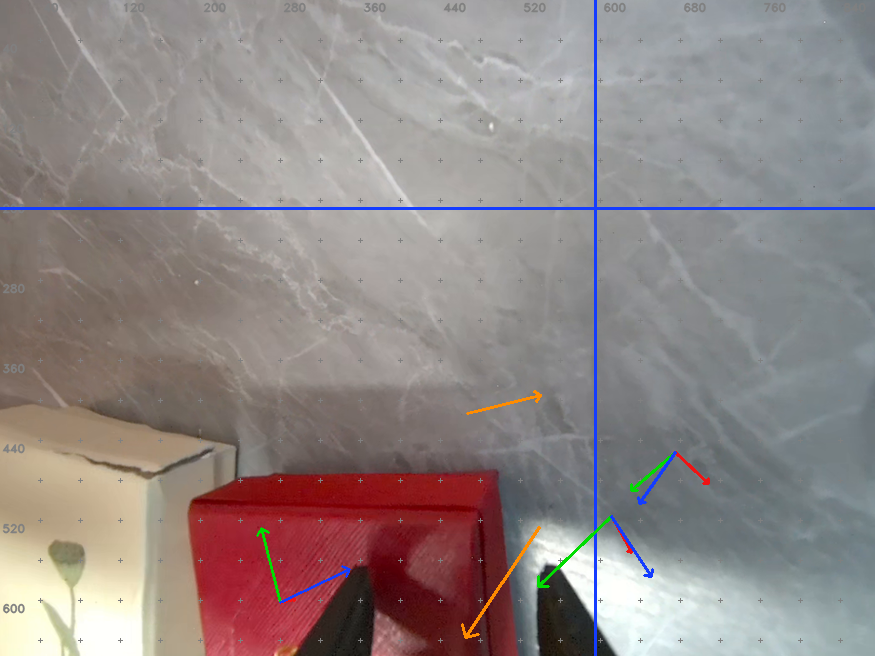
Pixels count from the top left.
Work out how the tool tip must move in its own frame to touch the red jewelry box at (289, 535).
left 4.1 centimetres, up 0.3 centimetres, forward 1.1 centimetres

